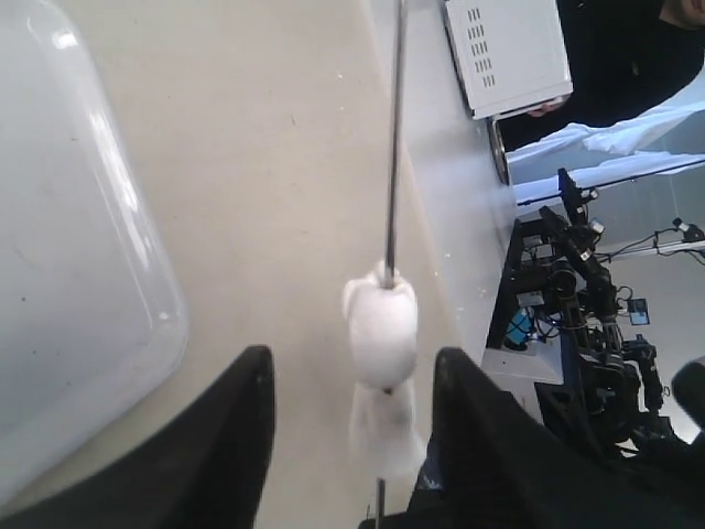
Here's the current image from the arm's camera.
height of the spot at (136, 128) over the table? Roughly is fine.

~0 inches.

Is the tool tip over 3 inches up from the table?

Yep.

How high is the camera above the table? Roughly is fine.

~8 inches.

